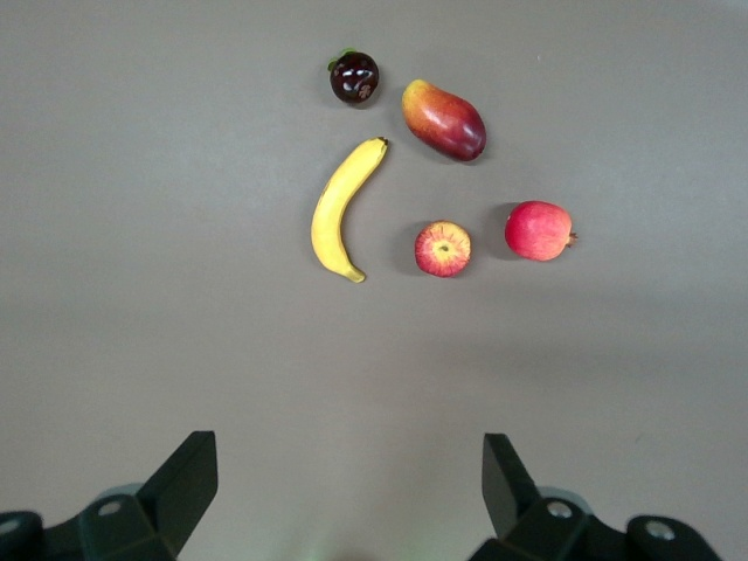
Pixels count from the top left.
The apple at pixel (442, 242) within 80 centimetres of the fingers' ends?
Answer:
yes
